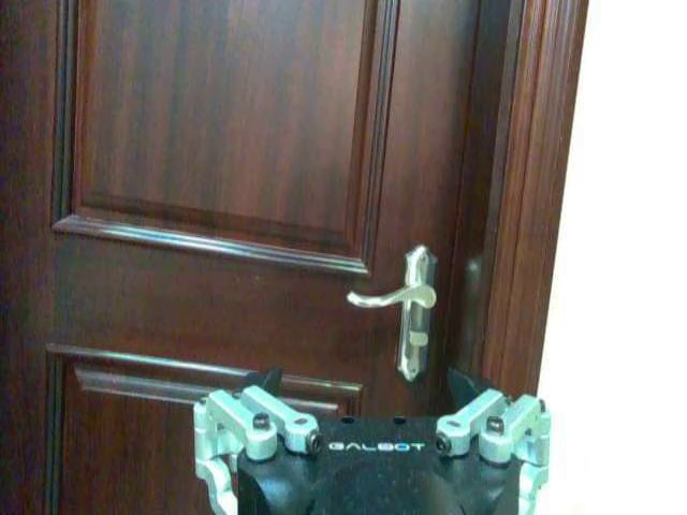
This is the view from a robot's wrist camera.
### Which of the point at x=52, y=457 or the point at x=588, y=270 is the shorter distance from the camera?
A: the point at x=588, y=270
B: the point at x=52, y=457
A

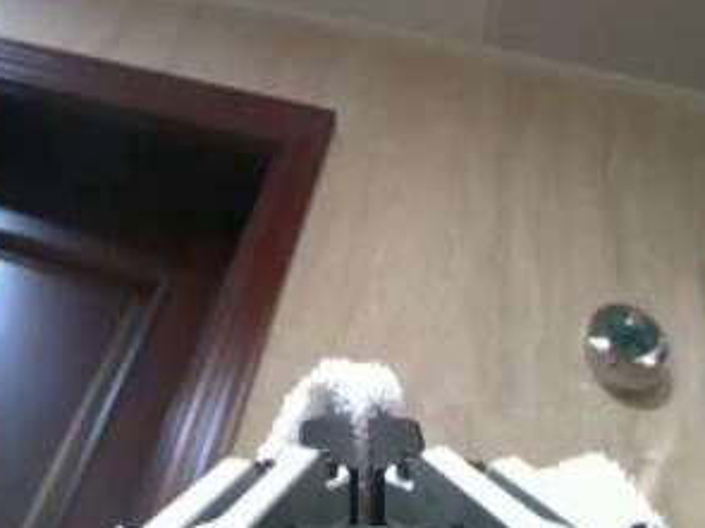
### Which of the point at x=464, y=412 or the point at x=421, y=254 is the shorter distance from the camera?
A: the point at x=464, y=412
B: the point at x=421, y=254
A

